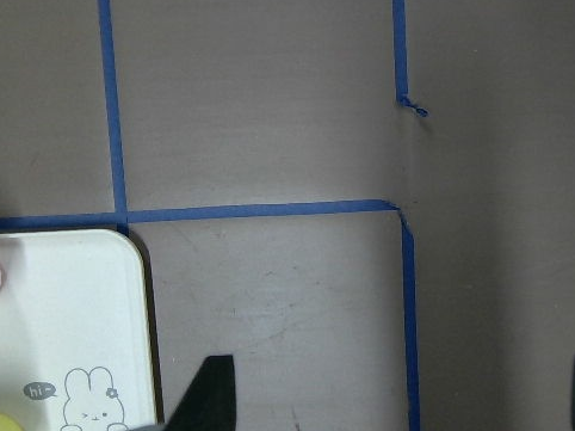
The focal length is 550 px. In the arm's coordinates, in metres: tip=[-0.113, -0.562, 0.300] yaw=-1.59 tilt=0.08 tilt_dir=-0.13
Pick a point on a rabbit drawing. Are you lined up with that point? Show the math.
Rabbit drawing: pixel (93, 410)
Where the gripper would land: (380, 221)
Error right in the image ≈ -0.252 m
Error up in the image ≈ -0.161 m
Image right, in the arm's axes = (cos(yaw), sin(yaw)) = (cos(-1.59), sin(-1.59)) = (-0.019, -1.000)
Image up, in the arm's axes = (-sin(yaw), cos(yaw)) = (1.000, -0.019)
Move = error right × image right + error up × image up = -0.252 × (-0.019, -1.000) + (-0.161) × (1.000, -0.019) = (-0.156, 0.255) m
Goal = tip + move = (-0.113, -0.562) + (-0.156, 0.255) = (-0.269, -0.307) m
Distance to move = √((-0.156)² + 0.255²) = 0.299 m
Lined up (within 0.02 m)? 0.299 ≥ 0.02, so no
